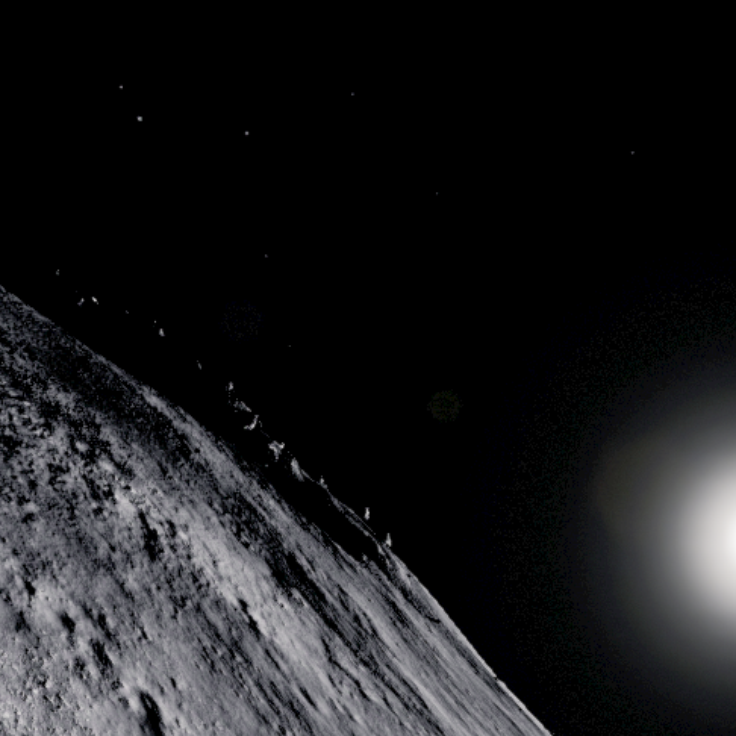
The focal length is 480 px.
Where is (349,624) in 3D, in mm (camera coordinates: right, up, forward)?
(-1239, -15863, 29704)

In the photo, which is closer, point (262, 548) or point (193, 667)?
point (193, 667)

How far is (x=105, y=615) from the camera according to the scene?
9.37m

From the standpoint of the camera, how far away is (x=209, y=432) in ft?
178

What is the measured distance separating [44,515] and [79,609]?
11.6ft

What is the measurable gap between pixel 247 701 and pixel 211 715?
1.92 metres

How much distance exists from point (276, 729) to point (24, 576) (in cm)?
624

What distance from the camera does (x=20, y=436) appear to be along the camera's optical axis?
1531cm

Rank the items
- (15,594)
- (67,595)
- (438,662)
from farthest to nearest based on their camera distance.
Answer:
(438,662) → (67,595) → (15,594)

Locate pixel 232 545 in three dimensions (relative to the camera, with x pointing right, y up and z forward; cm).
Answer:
(-709, -929, 2491)

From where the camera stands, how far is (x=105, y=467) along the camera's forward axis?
65.2ft

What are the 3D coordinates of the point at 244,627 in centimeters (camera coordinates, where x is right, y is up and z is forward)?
(-400, -837, 1541)

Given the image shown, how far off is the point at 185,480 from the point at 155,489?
6624 mm

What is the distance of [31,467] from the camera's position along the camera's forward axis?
1354 centimetres

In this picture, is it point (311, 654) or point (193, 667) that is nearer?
point (193, 667)

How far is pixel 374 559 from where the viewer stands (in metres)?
62.6

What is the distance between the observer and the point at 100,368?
1562 inches

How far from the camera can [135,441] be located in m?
28.8

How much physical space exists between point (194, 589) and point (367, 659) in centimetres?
1476

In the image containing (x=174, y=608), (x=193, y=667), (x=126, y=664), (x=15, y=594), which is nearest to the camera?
(x=15, y=594)

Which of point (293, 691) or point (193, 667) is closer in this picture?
point (193, 667)

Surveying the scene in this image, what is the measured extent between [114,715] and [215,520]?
20975 millimetres

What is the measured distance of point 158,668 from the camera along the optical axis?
29.8ft
